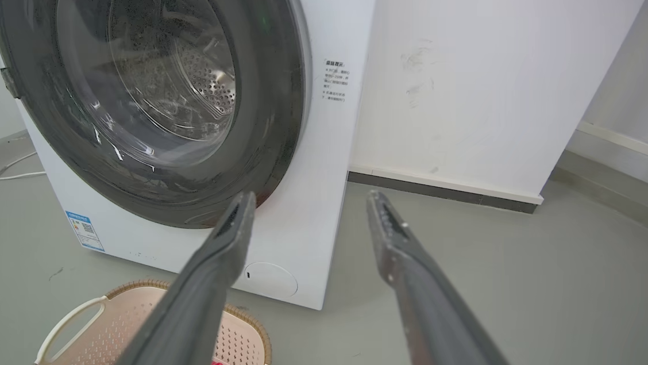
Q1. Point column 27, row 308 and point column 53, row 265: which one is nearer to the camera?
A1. point column 27, row 308

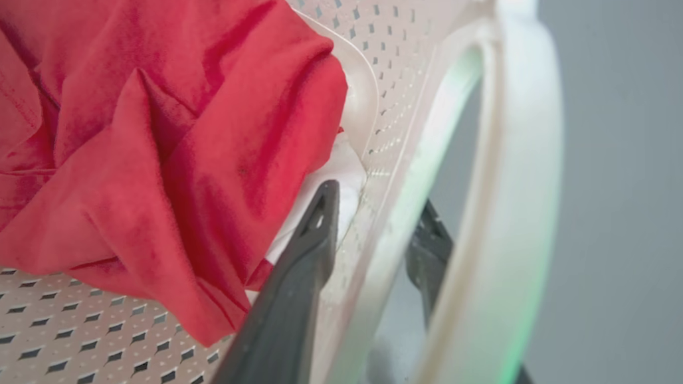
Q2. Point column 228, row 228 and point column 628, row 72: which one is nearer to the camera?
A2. point column 228, row 228

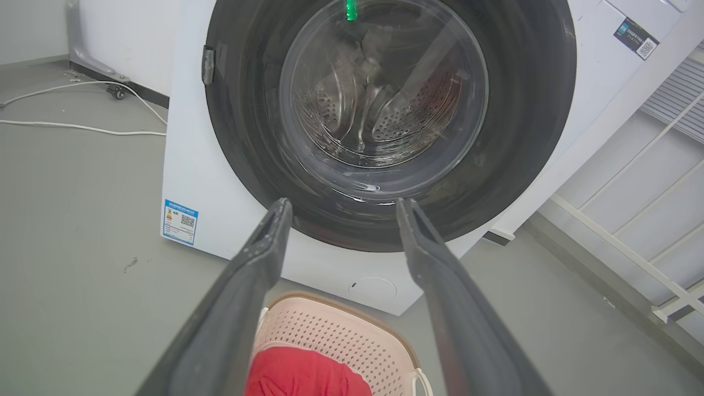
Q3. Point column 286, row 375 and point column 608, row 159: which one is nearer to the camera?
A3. point column 286, row 375

